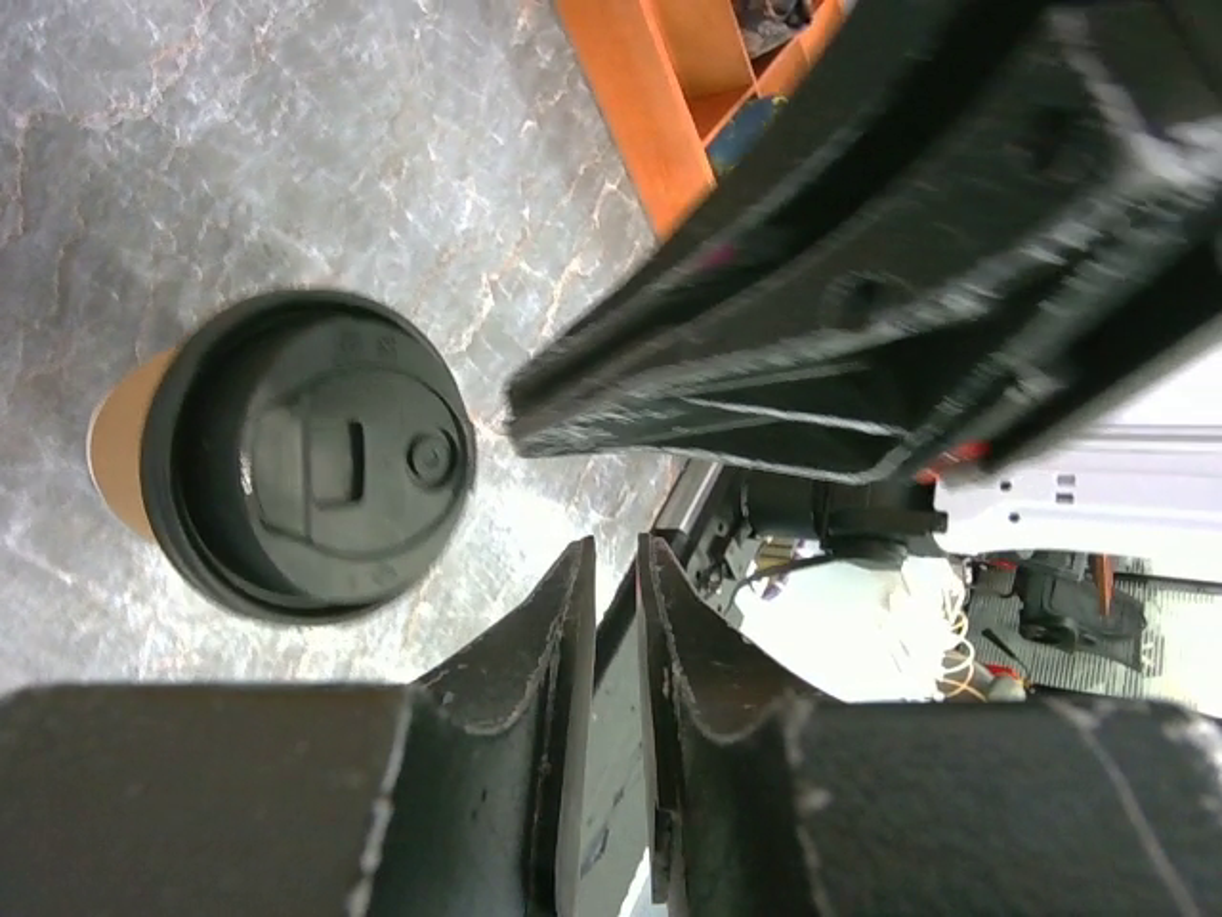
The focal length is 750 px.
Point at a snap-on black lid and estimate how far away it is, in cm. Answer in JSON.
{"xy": [308, 449], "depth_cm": 17.7}
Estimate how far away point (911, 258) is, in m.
0.102
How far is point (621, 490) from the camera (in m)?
0.443
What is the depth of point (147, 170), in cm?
24.0
